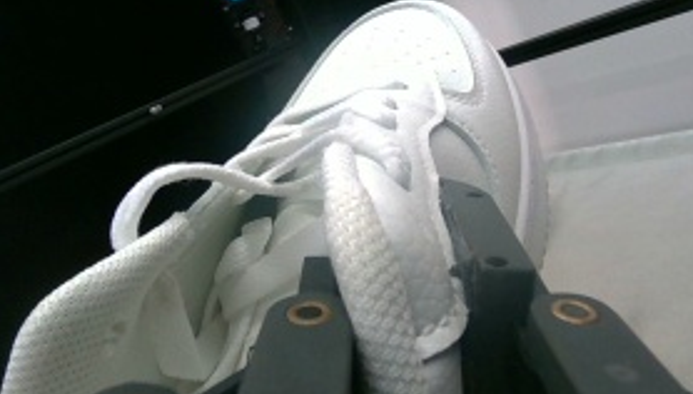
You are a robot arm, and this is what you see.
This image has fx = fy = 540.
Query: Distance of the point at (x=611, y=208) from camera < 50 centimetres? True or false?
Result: True.
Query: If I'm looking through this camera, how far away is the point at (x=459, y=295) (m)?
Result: ~0.082 metres.
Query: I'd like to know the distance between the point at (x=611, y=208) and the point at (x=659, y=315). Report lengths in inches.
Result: ~4.4 inches.
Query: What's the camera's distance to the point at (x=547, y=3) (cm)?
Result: ~159.5 centimetres.
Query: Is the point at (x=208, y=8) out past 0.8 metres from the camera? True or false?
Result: True.
